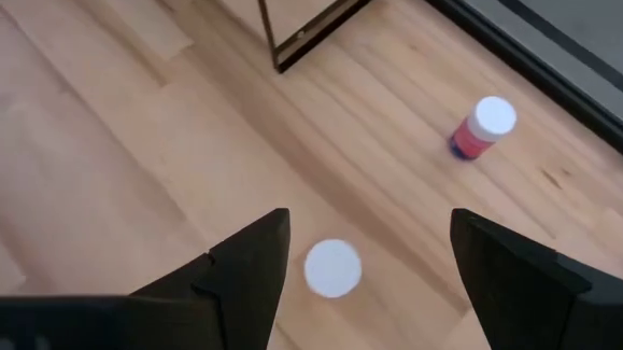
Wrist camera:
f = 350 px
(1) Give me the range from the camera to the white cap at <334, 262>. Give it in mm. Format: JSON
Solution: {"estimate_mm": 281}
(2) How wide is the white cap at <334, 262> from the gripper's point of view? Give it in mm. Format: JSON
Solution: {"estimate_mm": 45}
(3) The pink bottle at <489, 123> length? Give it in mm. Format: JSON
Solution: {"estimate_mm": 76}
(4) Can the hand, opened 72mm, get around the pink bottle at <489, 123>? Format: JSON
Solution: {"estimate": true}
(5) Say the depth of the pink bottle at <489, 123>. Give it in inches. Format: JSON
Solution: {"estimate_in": 12.3}
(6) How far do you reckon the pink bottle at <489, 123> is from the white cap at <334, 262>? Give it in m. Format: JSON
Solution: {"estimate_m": 0.182}
